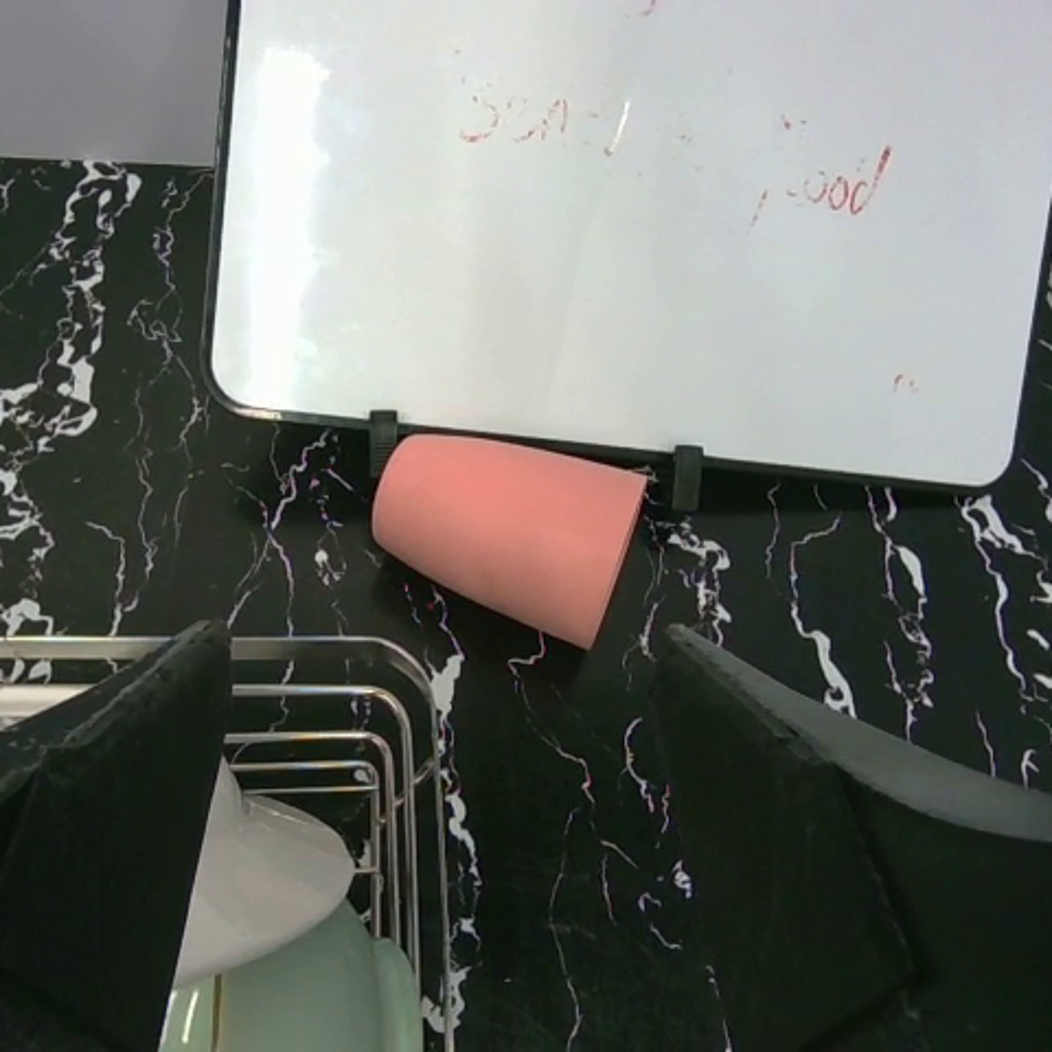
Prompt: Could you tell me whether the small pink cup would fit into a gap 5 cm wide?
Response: No.

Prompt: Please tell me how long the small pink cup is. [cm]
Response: Approximately 10.7 cm.

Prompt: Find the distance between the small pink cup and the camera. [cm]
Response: Approximately 34.5 cm.

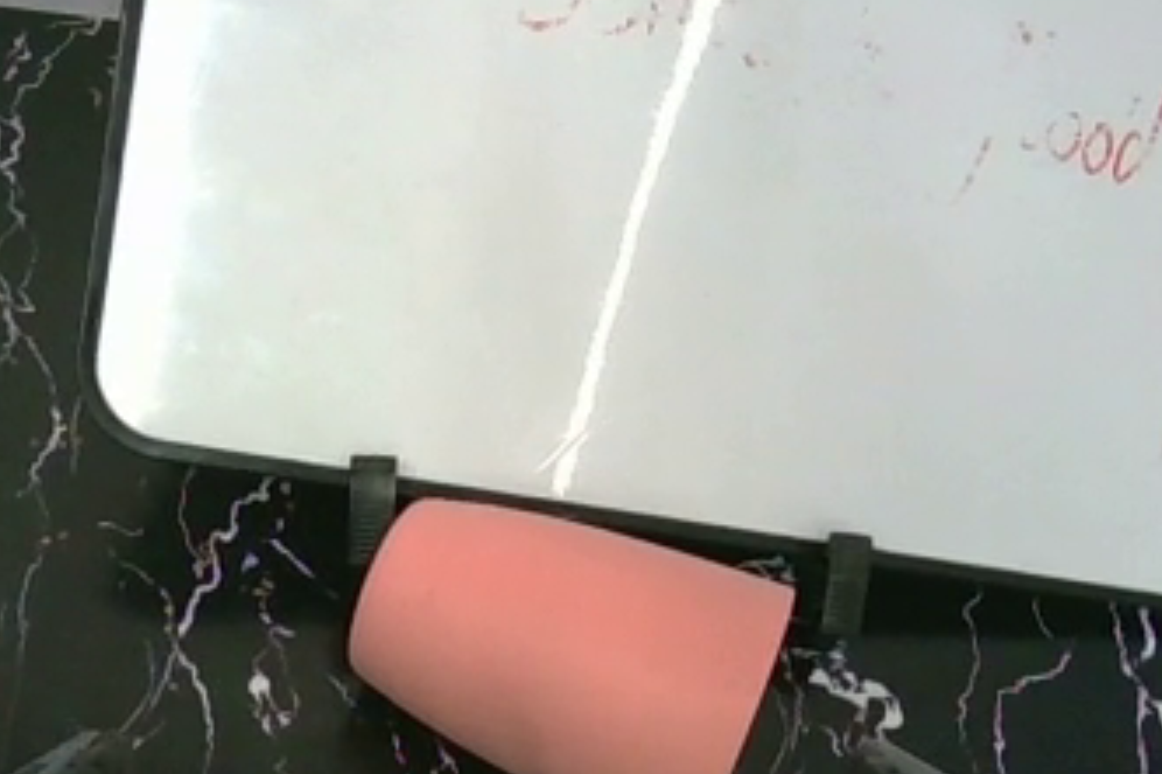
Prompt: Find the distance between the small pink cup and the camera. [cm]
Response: Approximately 34.5 cm.

